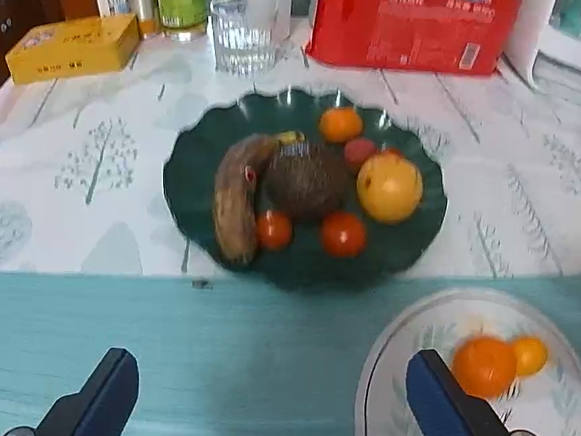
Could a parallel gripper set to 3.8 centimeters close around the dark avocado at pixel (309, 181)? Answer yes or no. No.
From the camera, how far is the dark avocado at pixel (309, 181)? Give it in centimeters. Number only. 29.6
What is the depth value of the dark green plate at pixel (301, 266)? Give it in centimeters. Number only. 30.8
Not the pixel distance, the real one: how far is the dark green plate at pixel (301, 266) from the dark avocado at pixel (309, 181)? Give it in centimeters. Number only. 6.3
